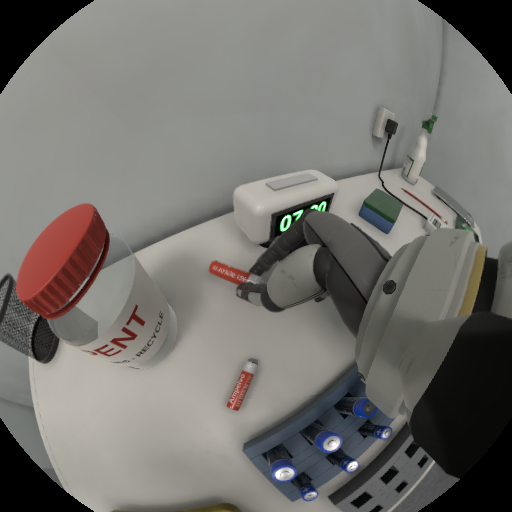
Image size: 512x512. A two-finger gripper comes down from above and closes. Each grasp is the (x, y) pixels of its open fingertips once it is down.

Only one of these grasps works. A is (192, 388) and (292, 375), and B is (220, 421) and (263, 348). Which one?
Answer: B

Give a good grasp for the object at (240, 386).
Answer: [[224, 377], [261, 392]]

